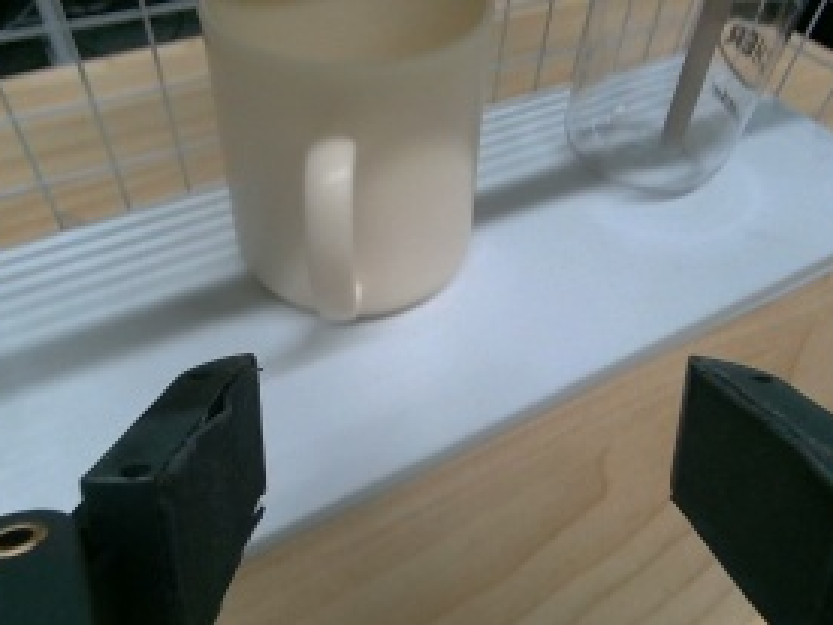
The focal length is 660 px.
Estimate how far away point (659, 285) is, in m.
0.25
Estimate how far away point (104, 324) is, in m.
0.22
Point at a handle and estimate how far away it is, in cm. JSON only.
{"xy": [330, 158], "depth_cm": 15.4}
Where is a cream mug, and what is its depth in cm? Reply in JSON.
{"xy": [348, 76], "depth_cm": 15.8}
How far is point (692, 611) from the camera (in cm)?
18.7
